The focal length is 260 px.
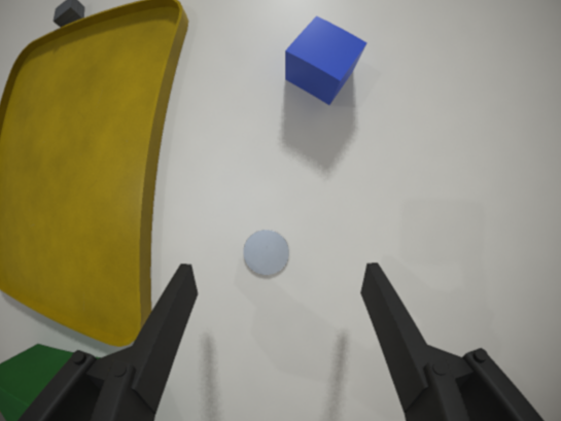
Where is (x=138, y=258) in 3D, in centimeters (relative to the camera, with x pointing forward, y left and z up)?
(12.1, 7.6, -2.6)

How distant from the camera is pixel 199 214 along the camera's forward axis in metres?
0.135

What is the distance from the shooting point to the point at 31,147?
0.438 feet

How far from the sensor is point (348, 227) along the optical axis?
5.27 inches

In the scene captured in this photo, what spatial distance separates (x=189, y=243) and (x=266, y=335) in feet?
0.221

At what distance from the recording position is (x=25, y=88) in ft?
0.440

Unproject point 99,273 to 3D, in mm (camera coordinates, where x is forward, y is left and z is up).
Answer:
(132, 116, -40)

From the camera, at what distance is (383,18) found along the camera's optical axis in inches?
5.27

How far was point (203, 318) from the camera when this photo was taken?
0.135m

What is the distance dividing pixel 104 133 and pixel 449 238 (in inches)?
8.91

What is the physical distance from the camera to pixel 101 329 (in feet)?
0.434

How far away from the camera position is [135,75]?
133 millimetres

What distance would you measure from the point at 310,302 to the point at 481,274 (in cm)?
12.0

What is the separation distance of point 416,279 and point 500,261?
0.076 metres
